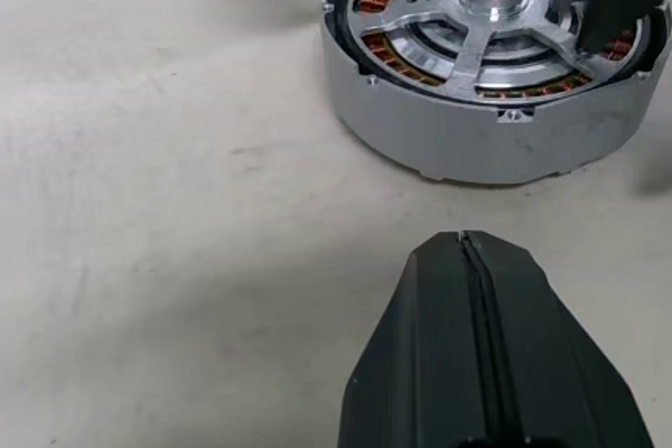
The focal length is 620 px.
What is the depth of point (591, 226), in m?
0.151
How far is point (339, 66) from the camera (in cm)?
15.4
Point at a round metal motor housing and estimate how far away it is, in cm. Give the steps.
Location: (459, 73)
Endpoints: (324, 52), (669, 52)
Size in pixels = 669 - 324 = 345 px
Real size: about 8.7 cm
Depth = focal length * real size / size in pixels = 620 * 8.7 / 345 = 15.6 cm
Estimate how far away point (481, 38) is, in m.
0.162
